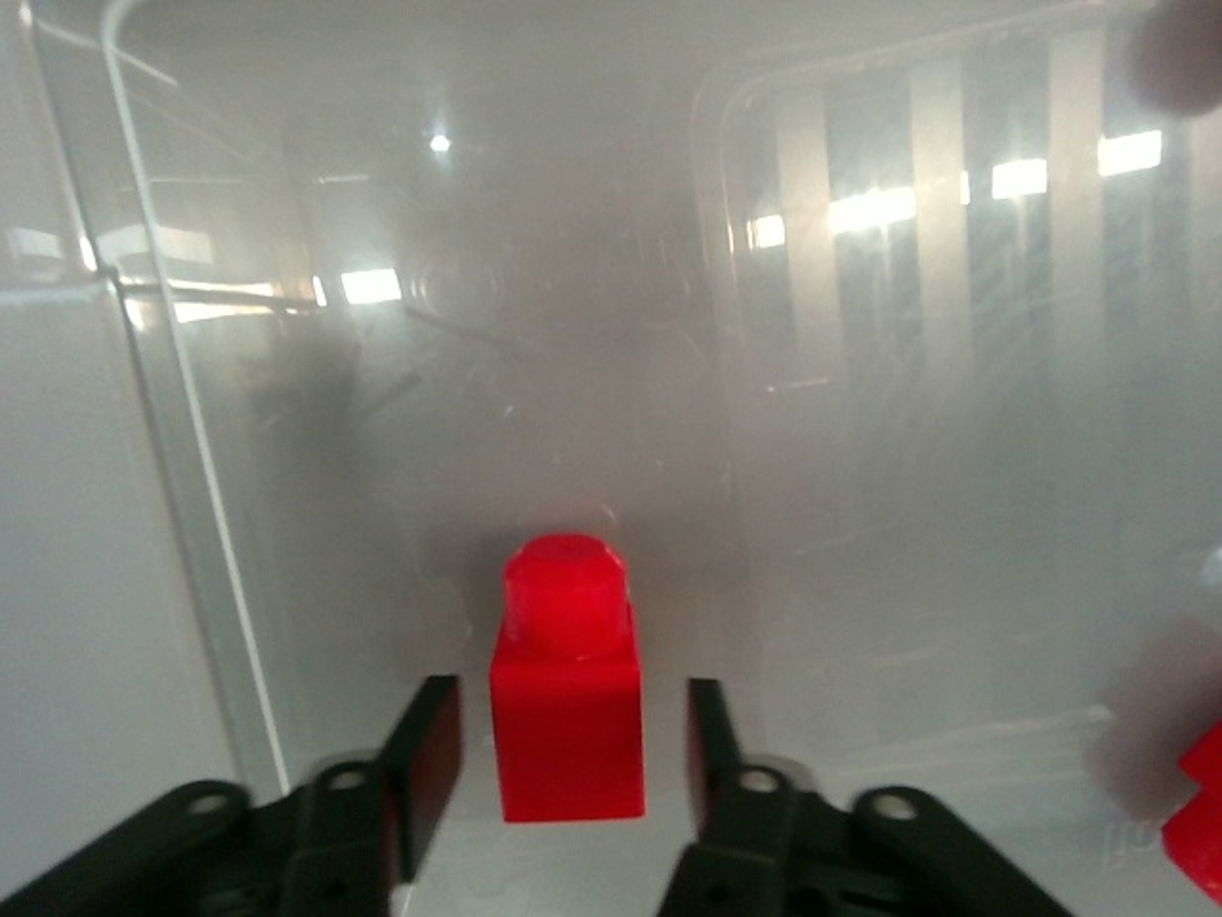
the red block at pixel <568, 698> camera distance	149 mm
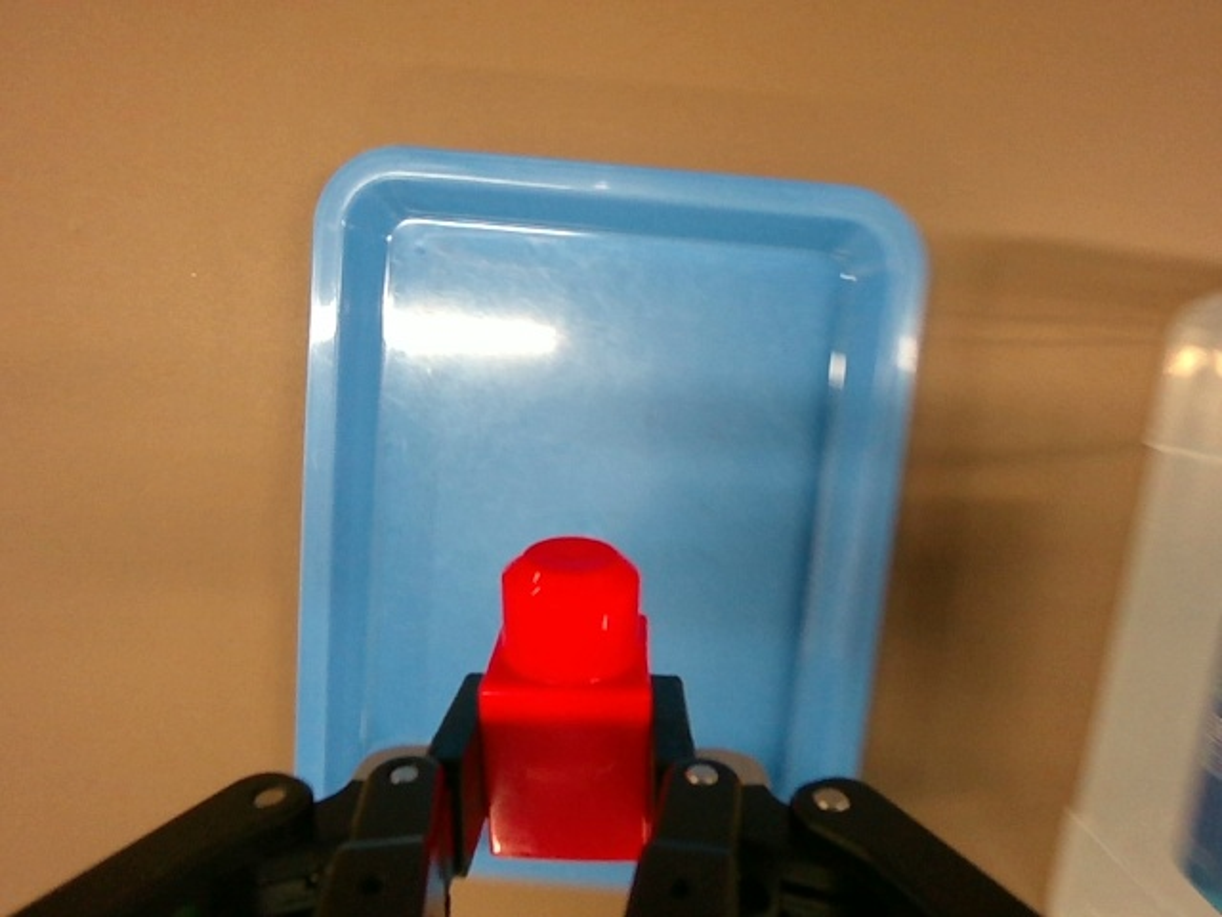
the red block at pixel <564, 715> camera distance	133 mm
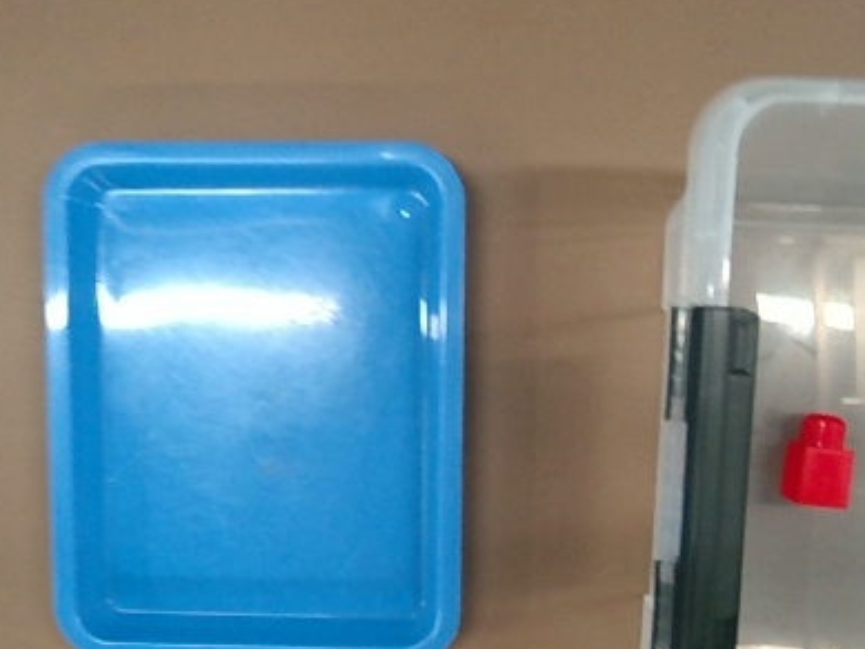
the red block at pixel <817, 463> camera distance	532 mm
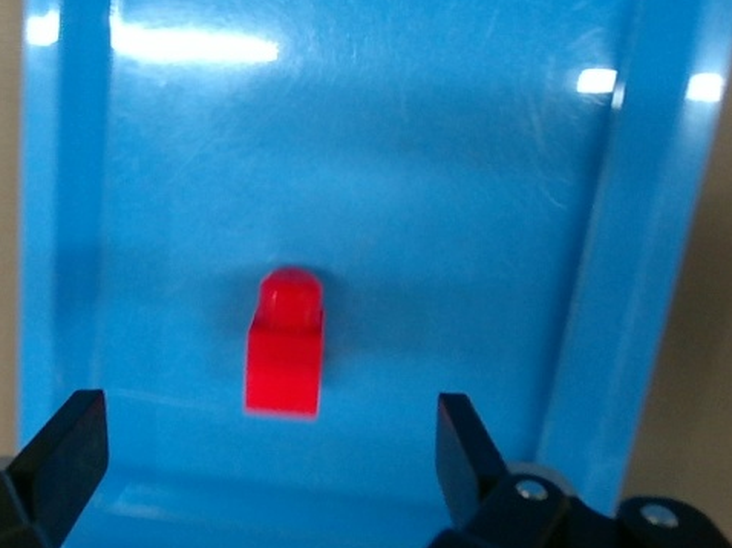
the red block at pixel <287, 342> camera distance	238 mm
